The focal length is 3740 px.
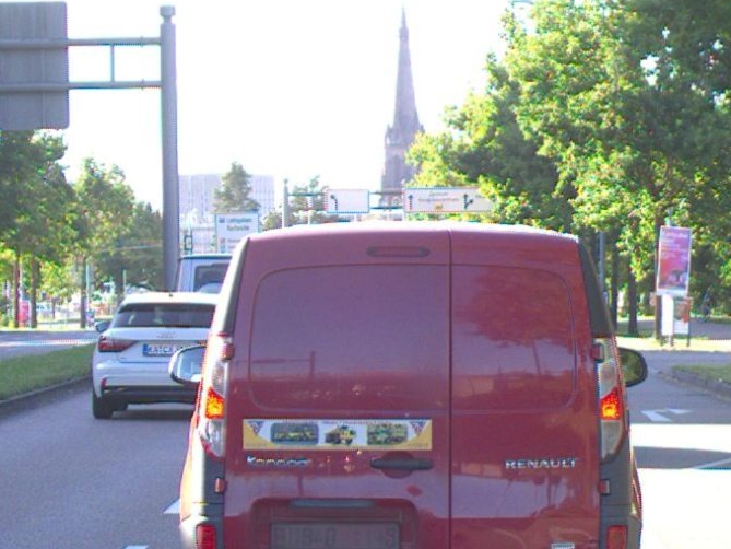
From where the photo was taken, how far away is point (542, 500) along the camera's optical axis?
44.2 ft

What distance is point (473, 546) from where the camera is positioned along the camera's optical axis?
1345 centimetres

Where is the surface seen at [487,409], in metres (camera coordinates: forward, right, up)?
(13.45, 0.44, -0.48)

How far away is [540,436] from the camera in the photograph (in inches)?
530

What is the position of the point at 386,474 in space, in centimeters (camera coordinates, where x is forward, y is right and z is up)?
(1349, 8, -71)

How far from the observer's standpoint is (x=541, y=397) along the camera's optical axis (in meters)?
13.5

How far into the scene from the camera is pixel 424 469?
44.2 feet

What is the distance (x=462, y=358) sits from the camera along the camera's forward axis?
13477 millimetres

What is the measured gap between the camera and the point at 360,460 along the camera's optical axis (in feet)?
44.2

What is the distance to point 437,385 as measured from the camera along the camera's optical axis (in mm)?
13457

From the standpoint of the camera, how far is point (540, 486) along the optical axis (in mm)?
13468
